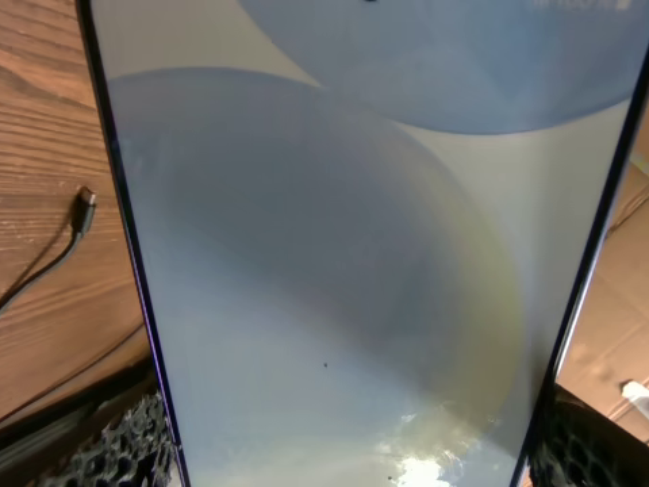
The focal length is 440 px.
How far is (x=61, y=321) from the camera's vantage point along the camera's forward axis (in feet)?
1.217

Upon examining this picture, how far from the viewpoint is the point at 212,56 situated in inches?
2.44

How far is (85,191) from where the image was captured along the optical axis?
0.901ft

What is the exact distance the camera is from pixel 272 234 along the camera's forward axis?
72 mm

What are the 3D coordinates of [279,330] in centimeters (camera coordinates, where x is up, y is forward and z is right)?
(-1.6, 8.0, -0.8)

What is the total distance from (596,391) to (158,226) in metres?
1.113

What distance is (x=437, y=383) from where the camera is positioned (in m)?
0.082

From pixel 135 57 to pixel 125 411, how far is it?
2.23 inches

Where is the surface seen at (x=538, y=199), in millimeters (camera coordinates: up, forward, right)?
(7, 66, 34)

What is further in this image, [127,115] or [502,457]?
[502,457]

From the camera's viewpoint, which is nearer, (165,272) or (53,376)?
(165,272)

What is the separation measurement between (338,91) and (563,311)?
2.10 inches

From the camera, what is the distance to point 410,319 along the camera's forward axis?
7.7 cm

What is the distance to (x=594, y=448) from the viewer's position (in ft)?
0.210

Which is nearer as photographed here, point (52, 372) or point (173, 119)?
point (173, 119)

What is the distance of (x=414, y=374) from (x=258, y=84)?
57 millimetres

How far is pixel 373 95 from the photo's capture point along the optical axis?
6.2 cm
